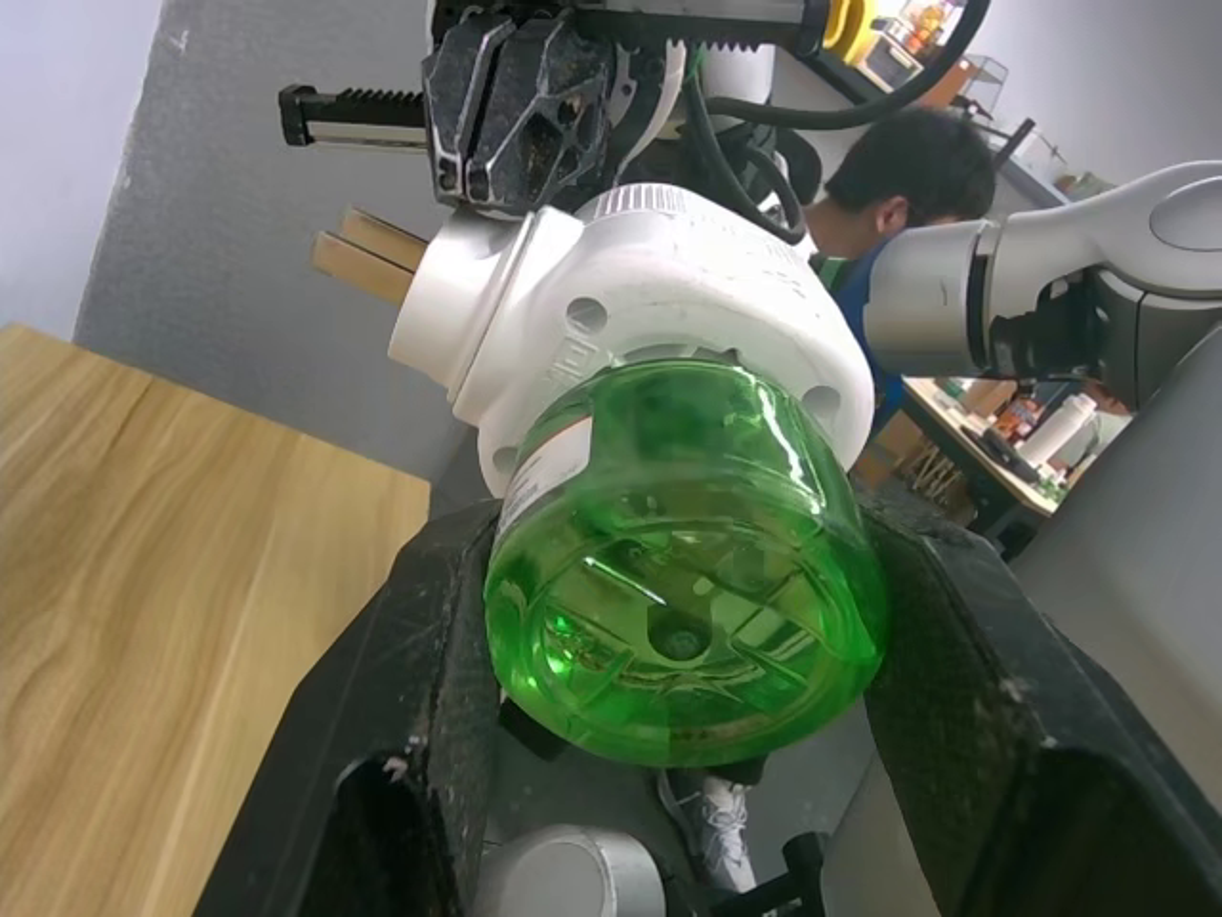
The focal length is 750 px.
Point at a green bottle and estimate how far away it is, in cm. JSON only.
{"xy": [684, 600], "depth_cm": 7.9}
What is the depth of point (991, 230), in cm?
30.0
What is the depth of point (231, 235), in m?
0.629
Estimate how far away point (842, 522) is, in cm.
7.5
